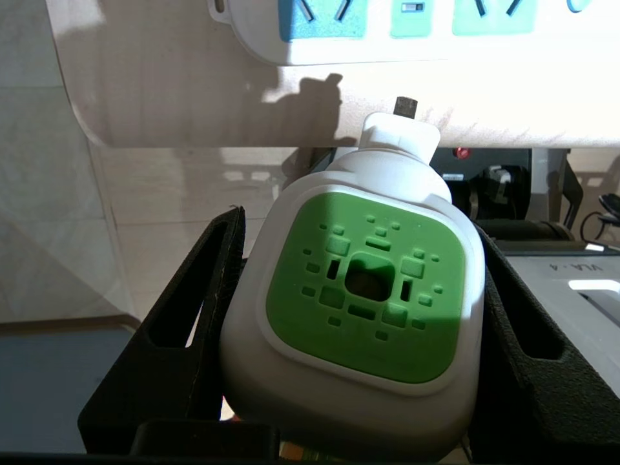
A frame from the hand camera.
**Question:** If you measured from the camera, would the spot at pixel (13,291) or the spot at pixel (343,179) be closer?
**Answer:** The spot at pixel (343,179)

**Question:** Find the depth of the spot at pixel (547,252).
**Answer:** Around 42.9 centimeters

**Question:** Can you tell how much farther the camera is from the spot at pixel (95,98) than from the spot at pixel (161,360)?
**Answer:** Around 11.9 centimeters

**Question:** Between the spot at pixel (236,227) and the spot at pixel (309,34), what's closest to the camera?
**Answer:** The spot at pixel (236,227)

**Question:** Please compute the straight-line distance between the spot at pixel (343,179) and the spot at pixel (13,291).
**Answer:** Around 138.1 centimeters

